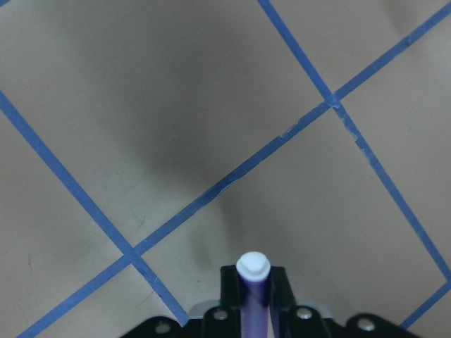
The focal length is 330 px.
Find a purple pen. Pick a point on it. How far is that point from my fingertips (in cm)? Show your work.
Where the fingertips would meet: pixel (252, 287), depth ≈ 16.0 cm
Purple pen: pixel (252, 265), depth ≈ 15.0 cm
Ahead = object depth - fingertip depth = 15.0 - 16.0 = -1.0 cm
Right of the fingertips ≈ -0.1 cm
Down from the fingertips ≈ -1.4 cm
Total distance = sqrt(ahead^2 + right^2 + down^2) = sqrt((-1.0)^2 + (-0.1)^2 + (-1.4)^2) = 1.7 cm
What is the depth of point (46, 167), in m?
0.284
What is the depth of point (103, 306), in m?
0.296
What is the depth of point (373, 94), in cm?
33.0
